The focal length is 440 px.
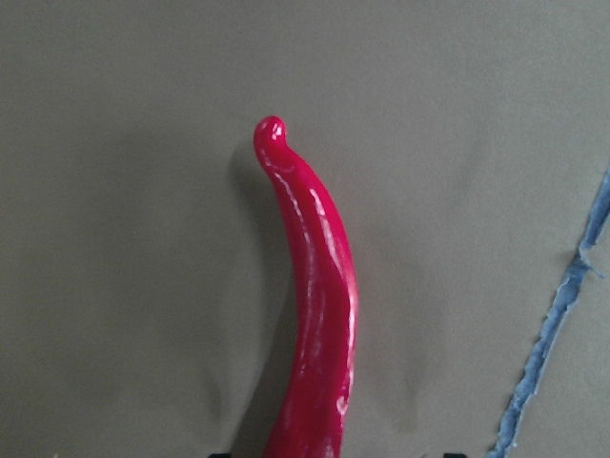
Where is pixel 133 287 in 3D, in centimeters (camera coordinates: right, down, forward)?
(-6.5, 2.1, 16.7)

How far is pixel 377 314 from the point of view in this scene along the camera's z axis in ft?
0.571

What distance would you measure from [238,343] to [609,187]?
0.162m

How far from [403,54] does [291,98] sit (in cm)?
4.8

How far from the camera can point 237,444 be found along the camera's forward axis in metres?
0.169

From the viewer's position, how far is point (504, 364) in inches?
7.00

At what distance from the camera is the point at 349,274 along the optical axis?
0.160 meters

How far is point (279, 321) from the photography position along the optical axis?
0.170 m

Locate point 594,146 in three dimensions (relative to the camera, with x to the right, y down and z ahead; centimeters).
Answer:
(11.8, -3.5, 18.0)

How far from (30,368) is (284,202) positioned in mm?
113

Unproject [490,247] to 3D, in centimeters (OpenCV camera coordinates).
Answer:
(7.4, 0.7, 17.7)

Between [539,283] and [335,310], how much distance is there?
0.286 ft

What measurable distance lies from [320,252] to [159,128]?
0.077 metres

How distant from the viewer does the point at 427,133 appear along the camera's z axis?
175 mm

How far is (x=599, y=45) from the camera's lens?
180mm

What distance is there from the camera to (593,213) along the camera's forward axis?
0.592 ft

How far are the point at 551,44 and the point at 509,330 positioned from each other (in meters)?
0.117

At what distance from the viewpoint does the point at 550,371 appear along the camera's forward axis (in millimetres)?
179
